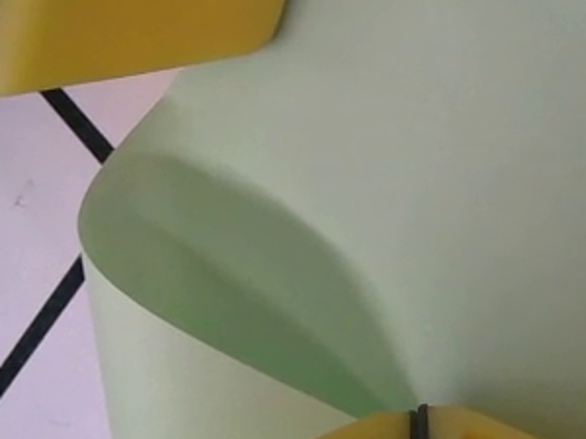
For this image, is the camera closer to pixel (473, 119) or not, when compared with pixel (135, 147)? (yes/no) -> yes
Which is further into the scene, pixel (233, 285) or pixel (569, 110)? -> pixel (233, 285)
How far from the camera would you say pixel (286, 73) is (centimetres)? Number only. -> 11.7
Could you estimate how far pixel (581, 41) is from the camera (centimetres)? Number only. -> 9.5
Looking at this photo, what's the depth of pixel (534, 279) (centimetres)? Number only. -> 9.8
